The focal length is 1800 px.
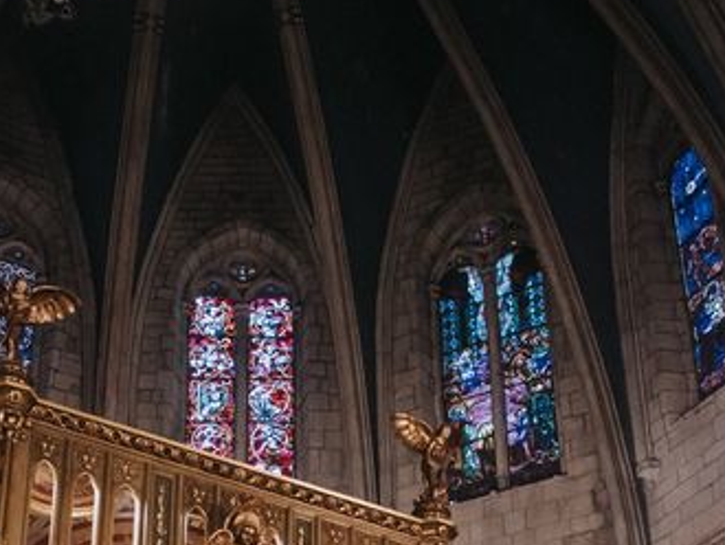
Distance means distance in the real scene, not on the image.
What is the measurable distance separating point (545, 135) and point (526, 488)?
3428 millimetres

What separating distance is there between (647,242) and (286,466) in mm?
4027

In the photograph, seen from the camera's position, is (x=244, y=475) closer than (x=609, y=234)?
Yes

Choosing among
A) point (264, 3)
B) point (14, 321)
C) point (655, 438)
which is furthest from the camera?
point (264, 3)

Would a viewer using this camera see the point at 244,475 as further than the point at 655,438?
No

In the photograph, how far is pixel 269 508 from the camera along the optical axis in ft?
32.2

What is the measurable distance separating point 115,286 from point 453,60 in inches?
156

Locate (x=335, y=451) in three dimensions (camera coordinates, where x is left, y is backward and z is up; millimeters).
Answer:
(264, -17287, -1713)

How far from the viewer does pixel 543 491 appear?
16.2 meters

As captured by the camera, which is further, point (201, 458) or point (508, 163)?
point (508, 163)

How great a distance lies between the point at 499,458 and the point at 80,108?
5725 millimetres

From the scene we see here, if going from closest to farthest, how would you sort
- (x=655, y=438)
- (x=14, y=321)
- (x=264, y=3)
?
(x=14, y=321) → (x=655, y=438) → (x=264, y=3)

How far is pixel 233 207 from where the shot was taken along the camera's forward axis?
736 inches

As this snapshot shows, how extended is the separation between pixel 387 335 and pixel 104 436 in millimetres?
8448

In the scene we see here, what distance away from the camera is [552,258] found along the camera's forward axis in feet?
55.1

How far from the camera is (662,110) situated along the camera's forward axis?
17.0m

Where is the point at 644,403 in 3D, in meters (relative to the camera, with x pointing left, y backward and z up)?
(-2.49, -16.02, -1.15)

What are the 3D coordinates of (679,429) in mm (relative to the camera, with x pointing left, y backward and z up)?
(-2732, -15638, -1350)

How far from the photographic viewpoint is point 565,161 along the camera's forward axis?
17244 mm

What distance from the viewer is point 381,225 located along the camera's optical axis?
18227mm

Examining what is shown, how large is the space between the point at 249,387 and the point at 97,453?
8.35m

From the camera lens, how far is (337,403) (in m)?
17.5

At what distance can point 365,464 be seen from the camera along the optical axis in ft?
54.9
